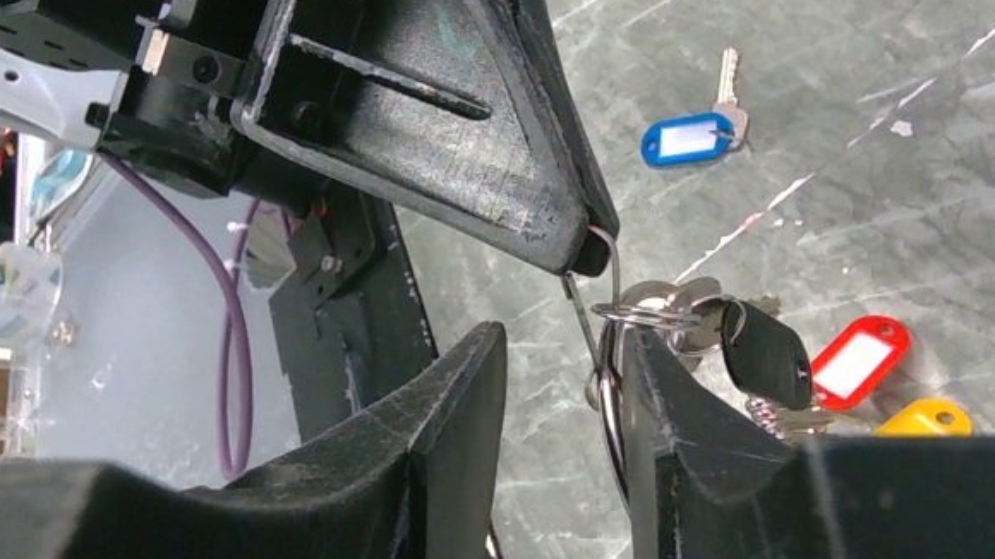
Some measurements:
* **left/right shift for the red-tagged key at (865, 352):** right: 10.0 centimetres
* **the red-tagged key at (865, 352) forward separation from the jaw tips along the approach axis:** 5.7 centimetres
